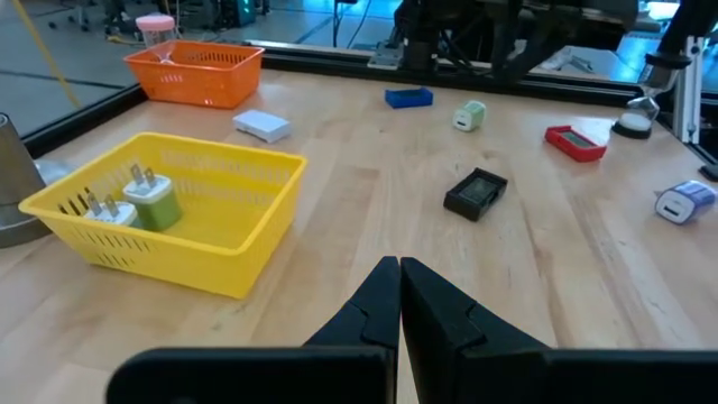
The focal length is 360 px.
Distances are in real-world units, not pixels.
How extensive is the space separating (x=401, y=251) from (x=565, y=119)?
0.38 meters

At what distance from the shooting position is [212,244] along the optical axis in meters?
0.28

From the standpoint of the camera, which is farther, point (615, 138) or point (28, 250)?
point (615, 138)

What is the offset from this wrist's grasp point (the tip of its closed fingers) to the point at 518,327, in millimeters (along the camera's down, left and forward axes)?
(59, -92, 125)

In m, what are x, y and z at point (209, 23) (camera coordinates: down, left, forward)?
(-1.998, 1.663, 3.923)

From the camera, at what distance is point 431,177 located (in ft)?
1.23

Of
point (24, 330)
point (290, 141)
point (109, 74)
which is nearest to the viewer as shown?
point (24, 330)

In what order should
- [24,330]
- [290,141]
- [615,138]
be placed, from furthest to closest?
[615,138] > [290,141] > [24,330]

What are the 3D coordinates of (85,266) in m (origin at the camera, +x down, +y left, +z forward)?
(0.043, 0.199, 0.259)

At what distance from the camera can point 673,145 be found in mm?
460

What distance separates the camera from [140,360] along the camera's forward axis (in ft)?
0.12

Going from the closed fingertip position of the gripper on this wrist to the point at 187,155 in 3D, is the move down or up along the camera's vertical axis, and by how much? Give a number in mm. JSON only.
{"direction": "up", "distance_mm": 61}

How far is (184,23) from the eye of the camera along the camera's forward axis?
13.050 ft

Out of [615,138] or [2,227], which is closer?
[2,227]

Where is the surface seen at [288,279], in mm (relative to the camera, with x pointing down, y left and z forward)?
(52, 52, 257)

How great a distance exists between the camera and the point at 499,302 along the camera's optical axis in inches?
9.84

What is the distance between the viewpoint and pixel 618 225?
324 mm

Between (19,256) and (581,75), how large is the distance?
769 millimetres

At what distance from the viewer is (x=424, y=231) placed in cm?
30.6

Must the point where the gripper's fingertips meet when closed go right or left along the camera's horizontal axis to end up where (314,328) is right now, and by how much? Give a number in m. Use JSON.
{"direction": "left", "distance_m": 0.040}

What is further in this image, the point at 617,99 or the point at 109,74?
the point at 109,74

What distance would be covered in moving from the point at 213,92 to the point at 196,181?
8.73 inches

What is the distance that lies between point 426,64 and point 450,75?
0.142 ft

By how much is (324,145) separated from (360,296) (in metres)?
0.36

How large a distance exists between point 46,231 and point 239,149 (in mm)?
164

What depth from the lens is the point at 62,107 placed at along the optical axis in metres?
2.35

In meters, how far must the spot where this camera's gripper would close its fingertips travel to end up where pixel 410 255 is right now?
0.18
